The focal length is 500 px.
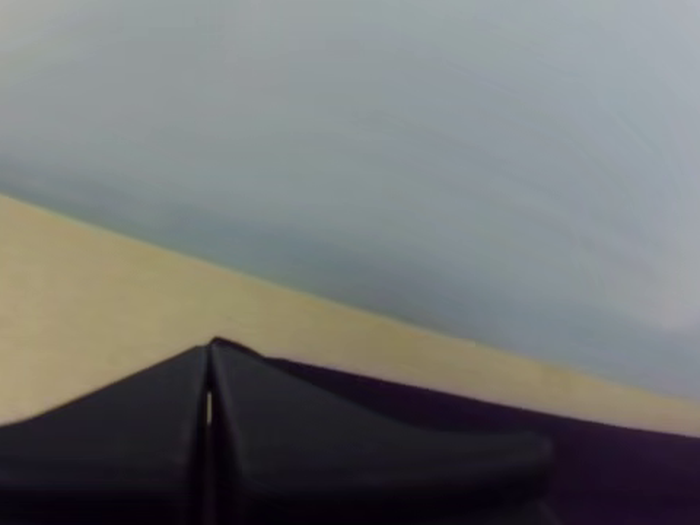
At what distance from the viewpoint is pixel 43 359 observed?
0.696ft

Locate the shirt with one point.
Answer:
[476, 425]

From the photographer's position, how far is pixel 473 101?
26.5 cm

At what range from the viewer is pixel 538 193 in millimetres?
317

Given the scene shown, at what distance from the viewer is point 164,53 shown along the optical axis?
0.746 feet

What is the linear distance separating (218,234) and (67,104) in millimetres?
126

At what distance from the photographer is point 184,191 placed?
0.958 ft

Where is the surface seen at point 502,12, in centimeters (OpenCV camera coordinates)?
(8.5, -12.2, 22.7)

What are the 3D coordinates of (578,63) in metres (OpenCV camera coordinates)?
(0.137, -0.105, 0.250)

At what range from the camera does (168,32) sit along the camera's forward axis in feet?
0.719

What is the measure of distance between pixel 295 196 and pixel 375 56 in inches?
3.96

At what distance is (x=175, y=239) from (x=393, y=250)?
14.5 centimetres

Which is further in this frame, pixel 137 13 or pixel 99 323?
pixel 99 323

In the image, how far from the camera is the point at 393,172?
0.296 metres

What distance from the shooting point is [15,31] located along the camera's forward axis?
0.659ft

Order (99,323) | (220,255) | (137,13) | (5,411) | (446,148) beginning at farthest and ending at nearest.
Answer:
(220,255) → (446,148) → (99,323) → (137,13) → (5,411)

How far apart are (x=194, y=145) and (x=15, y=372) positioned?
0.159 m

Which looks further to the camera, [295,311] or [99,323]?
[295,311]
